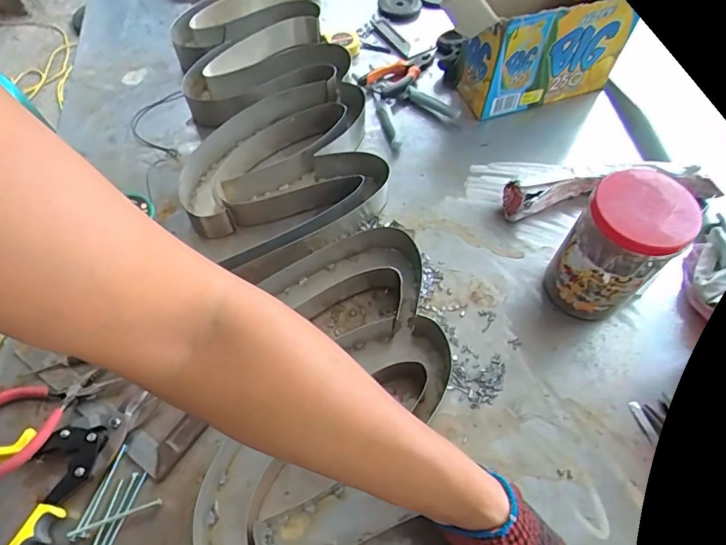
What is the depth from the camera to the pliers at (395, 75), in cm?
83.1
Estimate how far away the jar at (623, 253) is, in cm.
55.2
